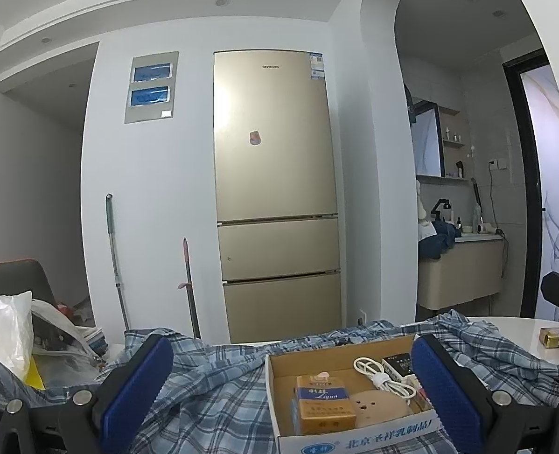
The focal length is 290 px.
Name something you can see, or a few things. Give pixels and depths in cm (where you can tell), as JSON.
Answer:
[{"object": "shallow cardboard box", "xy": [354, 444], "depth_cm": 20.3}, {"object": "white plastic bag", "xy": [9, 335]}, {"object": "gold fridge", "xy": [275, 195], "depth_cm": 120.3}]

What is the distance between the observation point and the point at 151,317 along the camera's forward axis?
1.593 m

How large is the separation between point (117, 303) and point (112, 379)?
1821 millimetres

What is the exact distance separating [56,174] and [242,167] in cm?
293.3

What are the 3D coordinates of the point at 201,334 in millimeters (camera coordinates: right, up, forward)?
(-486, -655, 1637)

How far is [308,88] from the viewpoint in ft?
3.997

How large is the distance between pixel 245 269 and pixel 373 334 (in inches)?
30.33

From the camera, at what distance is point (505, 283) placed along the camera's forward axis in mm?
1657

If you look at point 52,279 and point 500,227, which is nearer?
point 500,227

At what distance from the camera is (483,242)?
145.4 centimetres

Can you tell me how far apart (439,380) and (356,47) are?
1792mm

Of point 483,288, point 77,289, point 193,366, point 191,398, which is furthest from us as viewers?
point 77,289

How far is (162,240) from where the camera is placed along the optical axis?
1.605 metres

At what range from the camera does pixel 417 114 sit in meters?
2.051

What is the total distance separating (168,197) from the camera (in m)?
1.608

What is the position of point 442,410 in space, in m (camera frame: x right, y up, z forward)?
(0.055, -0.061, 0.070)

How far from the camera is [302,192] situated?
4.009 feet

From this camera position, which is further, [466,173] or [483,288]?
[466,173]
